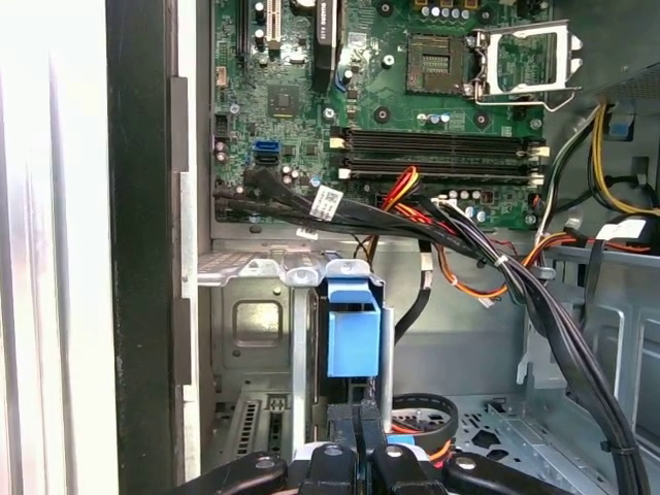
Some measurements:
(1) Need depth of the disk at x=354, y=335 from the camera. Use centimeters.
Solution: Approximately 16.3 cm.
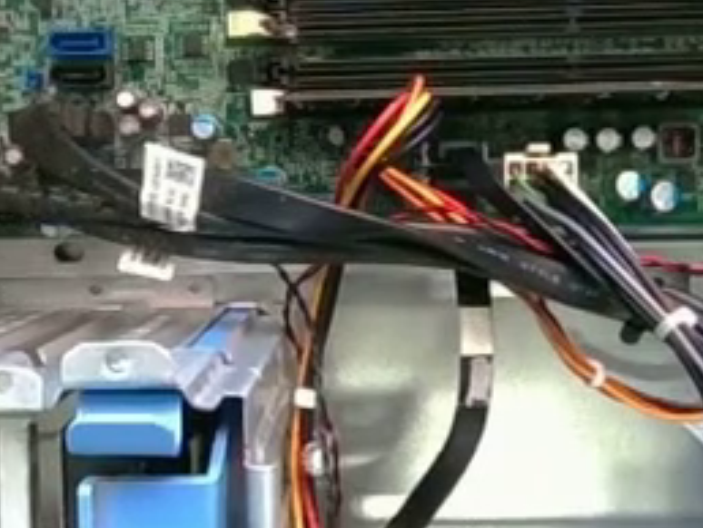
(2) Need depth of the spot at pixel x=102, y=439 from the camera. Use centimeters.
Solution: Approximately 16.0 cm.
